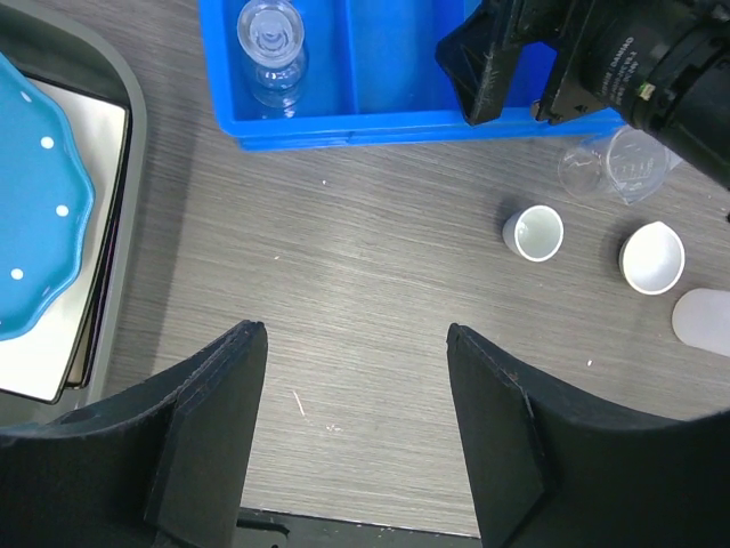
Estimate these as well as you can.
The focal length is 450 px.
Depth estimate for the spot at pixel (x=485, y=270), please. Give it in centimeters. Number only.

40.2

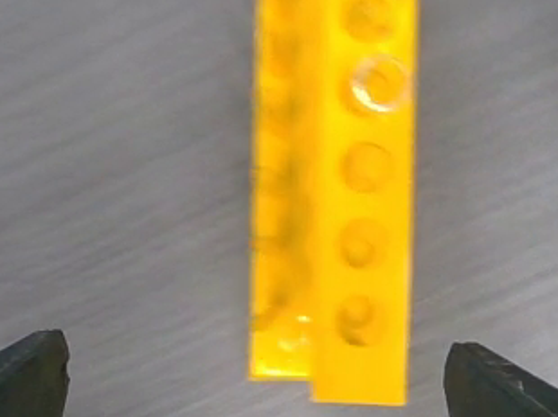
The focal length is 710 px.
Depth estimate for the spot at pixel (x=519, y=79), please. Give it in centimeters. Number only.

39.0

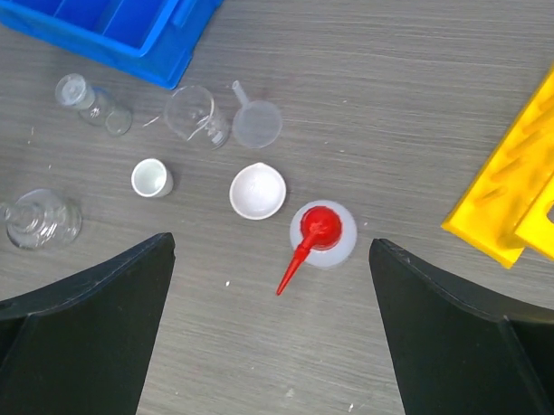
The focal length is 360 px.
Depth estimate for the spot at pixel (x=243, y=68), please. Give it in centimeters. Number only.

46.5

